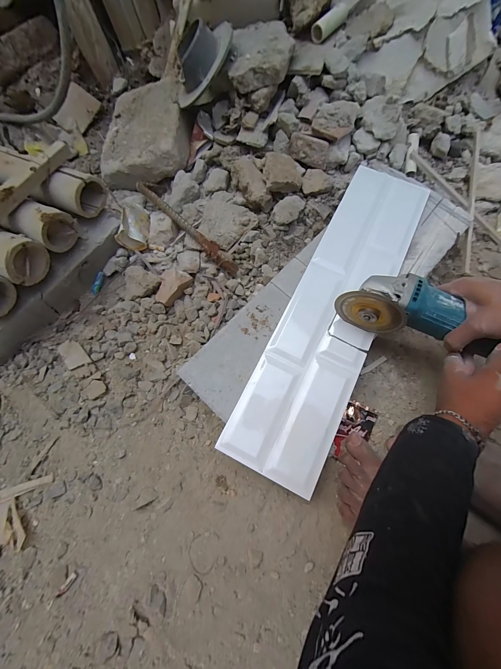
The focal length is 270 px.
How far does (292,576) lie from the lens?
39.1 centimetres

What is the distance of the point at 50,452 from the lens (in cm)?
46.6

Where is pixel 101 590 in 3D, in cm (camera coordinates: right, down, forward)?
(-20.3, 35.0, 37.3)

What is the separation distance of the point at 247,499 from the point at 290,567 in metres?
0.10

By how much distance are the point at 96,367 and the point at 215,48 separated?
660 millimetres

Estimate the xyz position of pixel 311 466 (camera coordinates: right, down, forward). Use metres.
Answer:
(0.087, 0.186, 0.385)

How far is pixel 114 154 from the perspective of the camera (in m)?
0.61

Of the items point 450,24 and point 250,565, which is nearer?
point 250,565

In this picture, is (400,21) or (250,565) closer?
(250,565)

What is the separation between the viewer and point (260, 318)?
466 mm

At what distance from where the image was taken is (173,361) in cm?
52.7

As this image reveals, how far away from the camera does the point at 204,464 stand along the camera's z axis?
17.78 inches

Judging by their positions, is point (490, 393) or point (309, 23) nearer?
point (490, 393)

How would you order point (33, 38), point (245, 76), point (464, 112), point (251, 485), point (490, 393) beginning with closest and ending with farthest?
1. point (490, 393)
2. point (251, 485)
3. point (245, 76)
4. point (464, 112)
5. point (33, 38)

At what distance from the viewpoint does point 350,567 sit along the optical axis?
0.654ft

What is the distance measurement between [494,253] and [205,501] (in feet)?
2.43

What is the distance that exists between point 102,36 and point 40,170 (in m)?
0.55

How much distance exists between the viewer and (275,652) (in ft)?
1.14

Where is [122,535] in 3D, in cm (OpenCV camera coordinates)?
(-19.0, 29.9, 40.6)

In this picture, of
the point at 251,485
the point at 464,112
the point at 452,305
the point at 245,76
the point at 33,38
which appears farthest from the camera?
the point at 33,38

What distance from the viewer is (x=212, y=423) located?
47.9 cm

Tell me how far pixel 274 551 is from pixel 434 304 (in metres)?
0.42

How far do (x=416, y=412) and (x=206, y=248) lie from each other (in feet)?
1.64
